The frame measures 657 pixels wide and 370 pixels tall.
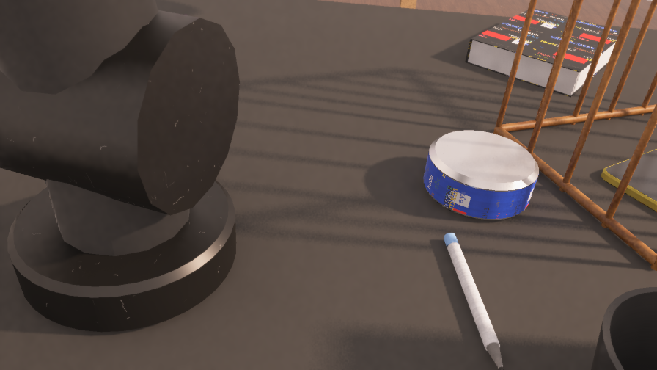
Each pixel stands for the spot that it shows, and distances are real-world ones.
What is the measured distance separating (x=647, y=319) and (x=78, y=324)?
0.29 m

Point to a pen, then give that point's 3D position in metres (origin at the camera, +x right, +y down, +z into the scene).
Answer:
(474,299), at (0.089, 0.070, 0.331)

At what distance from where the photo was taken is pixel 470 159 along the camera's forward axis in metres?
0.41

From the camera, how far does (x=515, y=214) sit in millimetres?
410

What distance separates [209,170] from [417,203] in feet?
0.59

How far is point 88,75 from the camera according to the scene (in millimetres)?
235

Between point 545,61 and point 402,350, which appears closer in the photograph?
point 402,350

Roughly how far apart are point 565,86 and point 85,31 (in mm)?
536

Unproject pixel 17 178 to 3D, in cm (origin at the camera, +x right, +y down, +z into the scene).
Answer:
(-23.8, -0.5, 41.3)

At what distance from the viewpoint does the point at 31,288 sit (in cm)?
29.3

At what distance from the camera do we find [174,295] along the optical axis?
300 millimetres

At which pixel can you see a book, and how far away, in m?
[542,50], 0.639 m

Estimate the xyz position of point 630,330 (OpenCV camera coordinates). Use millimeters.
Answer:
(144, 69, 257)

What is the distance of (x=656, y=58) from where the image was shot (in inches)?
28.85

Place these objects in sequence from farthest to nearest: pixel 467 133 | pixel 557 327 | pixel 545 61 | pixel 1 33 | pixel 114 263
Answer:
pixel 545 61 → pixel 467 133 → pixel 557 327 → pixel 114 263 → pixel 1 33

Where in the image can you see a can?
(480, 175)

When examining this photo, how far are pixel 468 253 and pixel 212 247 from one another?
7.00 inches

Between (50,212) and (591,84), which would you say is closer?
(50,212)

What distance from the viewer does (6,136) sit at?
25.4cm

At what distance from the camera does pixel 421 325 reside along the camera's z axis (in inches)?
12.66
